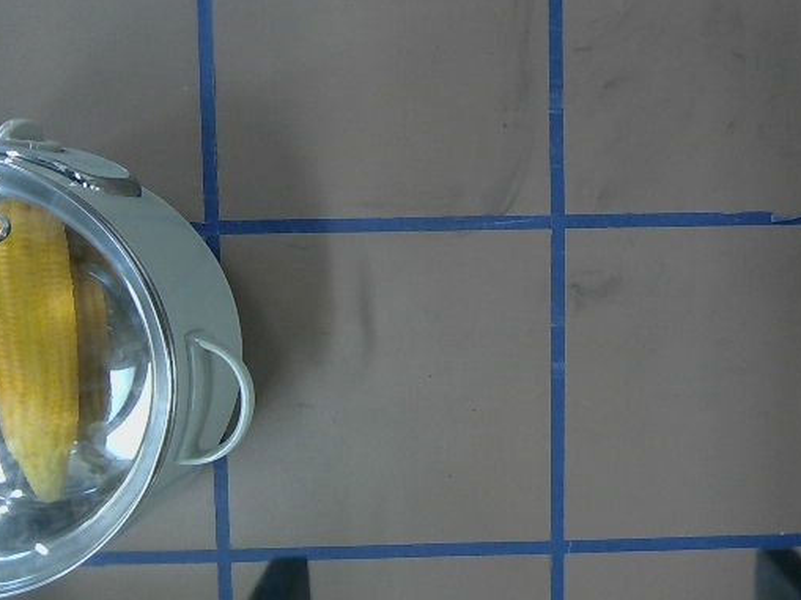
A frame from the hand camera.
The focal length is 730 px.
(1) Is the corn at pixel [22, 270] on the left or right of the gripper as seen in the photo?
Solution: left
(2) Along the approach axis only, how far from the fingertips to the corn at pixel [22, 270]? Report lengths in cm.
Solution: roughly 26.6 cm
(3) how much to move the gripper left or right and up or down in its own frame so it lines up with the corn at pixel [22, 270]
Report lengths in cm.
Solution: 27.3 cm left, then 5.0 cm up
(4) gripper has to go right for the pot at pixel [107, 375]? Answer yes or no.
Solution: no
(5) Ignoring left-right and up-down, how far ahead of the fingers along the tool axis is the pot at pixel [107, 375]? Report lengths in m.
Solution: roughly 0.295 m
